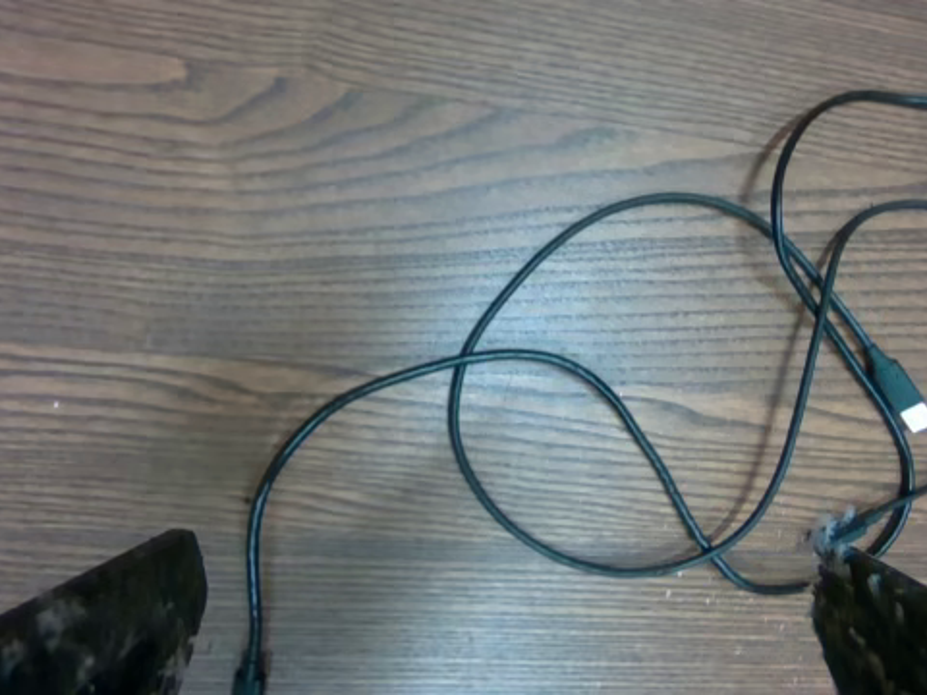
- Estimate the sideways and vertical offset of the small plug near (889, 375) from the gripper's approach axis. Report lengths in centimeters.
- Right by 18.1 cm, down by 7.4 cm
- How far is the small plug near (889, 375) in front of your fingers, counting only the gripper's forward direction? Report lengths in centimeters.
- 19.8 cm
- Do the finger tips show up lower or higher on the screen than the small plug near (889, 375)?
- Lower
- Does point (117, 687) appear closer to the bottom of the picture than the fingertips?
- Yes
